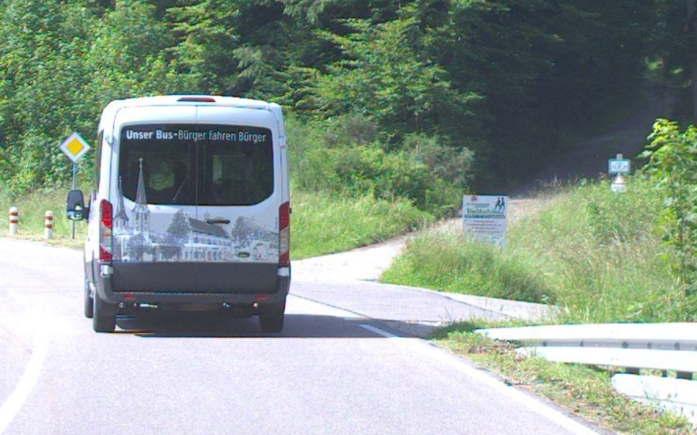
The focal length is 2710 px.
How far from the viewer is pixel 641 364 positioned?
1989cm

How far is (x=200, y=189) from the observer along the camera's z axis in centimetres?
2687

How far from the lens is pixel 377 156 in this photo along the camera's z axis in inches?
3069

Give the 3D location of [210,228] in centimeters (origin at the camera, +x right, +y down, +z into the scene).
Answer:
(-137, 11, 2693)

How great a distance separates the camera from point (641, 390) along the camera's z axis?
19521 mm

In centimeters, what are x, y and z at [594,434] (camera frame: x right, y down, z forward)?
(151, 133, 1669)

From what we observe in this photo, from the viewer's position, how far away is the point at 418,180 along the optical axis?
255 ft

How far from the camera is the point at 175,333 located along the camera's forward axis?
27.6m

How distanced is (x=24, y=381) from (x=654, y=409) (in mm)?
5223

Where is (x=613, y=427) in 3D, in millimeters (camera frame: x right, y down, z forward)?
(1664, 1314, 17071)

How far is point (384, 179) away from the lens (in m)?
77.2

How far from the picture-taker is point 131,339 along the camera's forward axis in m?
26.3

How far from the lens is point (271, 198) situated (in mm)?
26923
